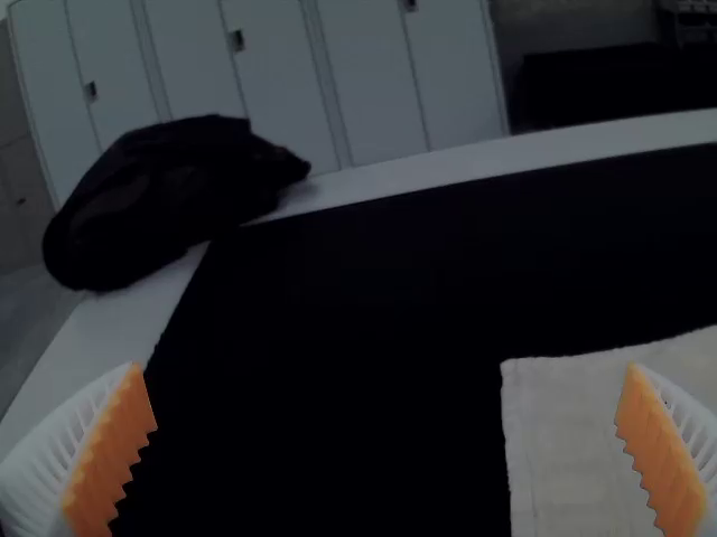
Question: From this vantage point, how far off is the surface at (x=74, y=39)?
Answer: 3.11 meters

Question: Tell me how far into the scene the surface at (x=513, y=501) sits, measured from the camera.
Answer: 0.34 meters

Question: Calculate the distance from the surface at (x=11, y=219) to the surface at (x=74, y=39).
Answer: 1.45 meters

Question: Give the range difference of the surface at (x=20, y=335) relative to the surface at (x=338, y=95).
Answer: -0.54 meters

